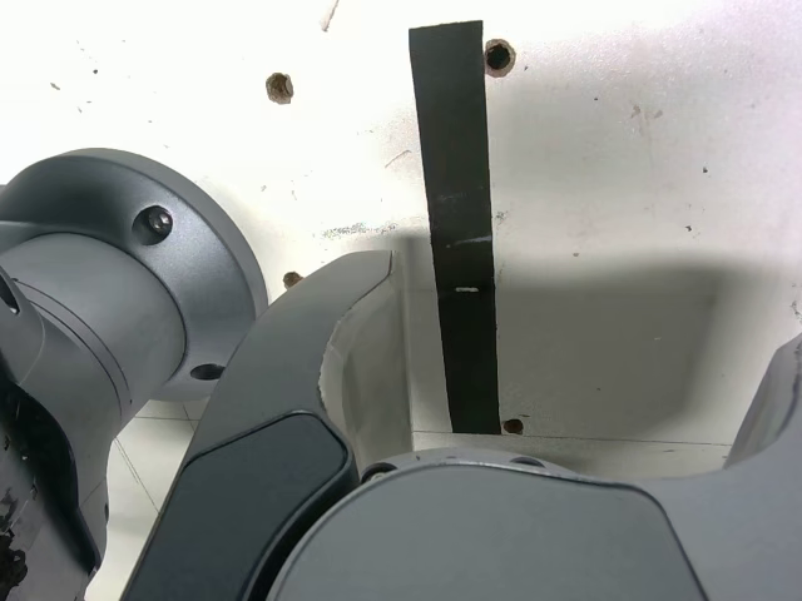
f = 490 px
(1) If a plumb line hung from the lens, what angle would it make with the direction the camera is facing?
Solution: around 32 deg
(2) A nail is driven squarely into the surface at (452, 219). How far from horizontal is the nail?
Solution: around 90 deg
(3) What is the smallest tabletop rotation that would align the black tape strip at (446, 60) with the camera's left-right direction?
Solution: around 82 deg
